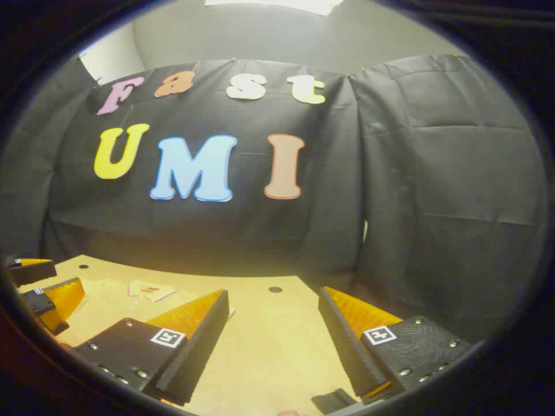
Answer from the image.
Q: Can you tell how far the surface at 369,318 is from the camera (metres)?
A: About 0.085 metres.
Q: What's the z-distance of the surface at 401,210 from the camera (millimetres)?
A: About 556 millimetres.
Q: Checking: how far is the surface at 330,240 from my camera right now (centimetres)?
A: About 76.9 centimetres.
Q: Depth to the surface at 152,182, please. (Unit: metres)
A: About 0.622 metres.
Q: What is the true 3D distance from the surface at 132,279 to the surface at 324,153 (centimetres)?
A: About 99.2 centimetres.
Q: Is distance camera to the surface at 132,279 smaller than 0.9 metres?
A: Yes.
